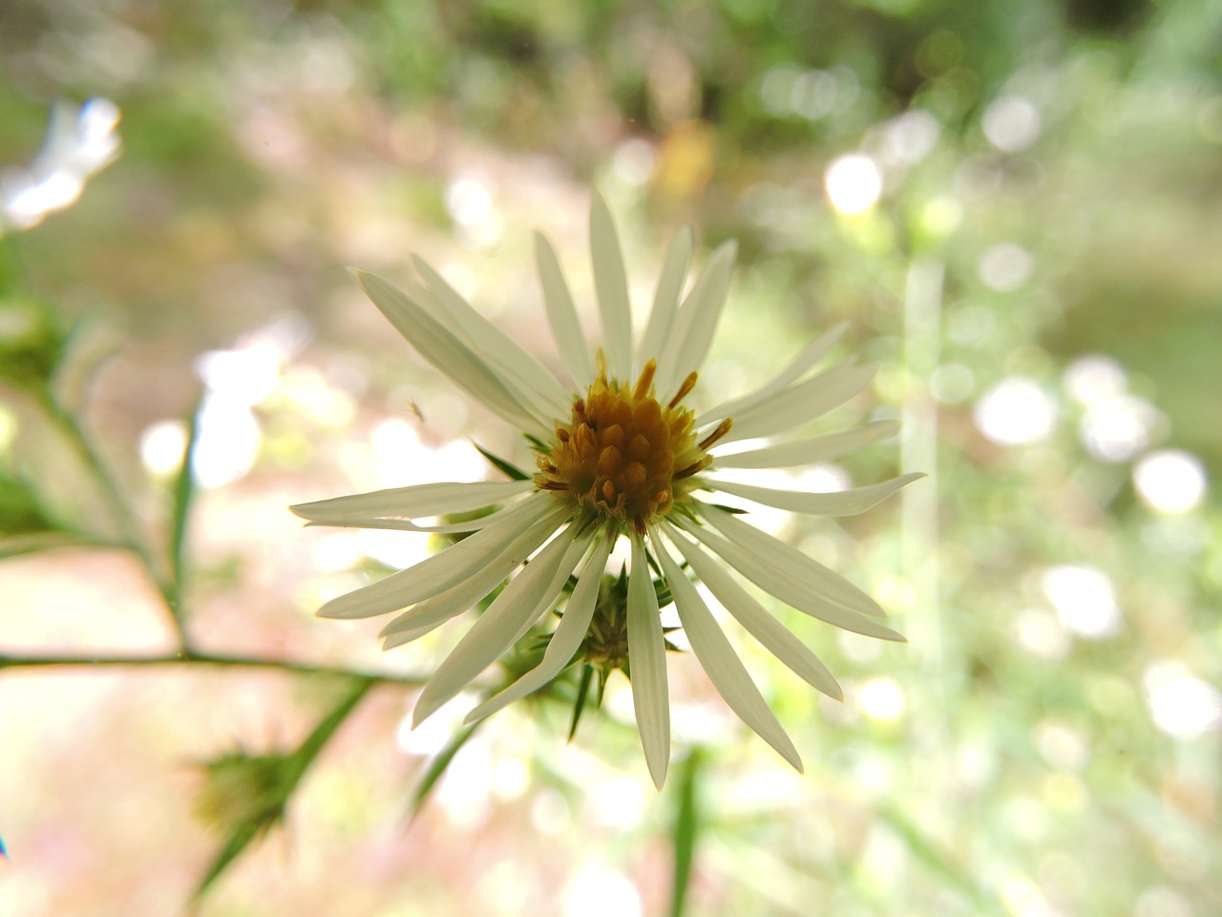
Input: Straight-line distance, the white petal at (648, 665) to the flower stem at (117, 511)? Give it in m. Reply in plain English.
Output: The Euclidean distance from the white petal at (648, 665) to the flower stem at (117, 511) measures 0.023 m.
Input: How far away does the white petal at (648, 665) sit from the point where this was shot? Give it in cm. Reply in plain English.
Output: The range from the camera to the white petal at (648, 665) is 2.2 cm.
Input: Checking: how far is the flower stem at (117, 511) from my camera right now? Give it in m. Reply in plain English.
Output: Along the camera's viewing axis, the flower stem at (117, 511) is 0.030 m out.
